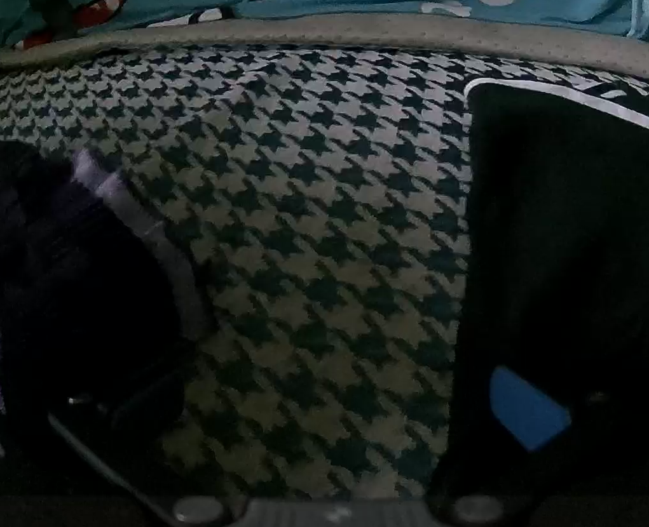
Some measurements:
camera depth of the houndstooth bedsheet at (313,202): 22.3 cm
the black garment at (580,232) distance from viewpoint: 17.5 cm
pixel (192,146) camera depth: 24.9 cm
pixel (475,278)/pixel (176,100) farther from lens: pixel (176,100)
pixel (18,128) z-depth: 28.7 cm
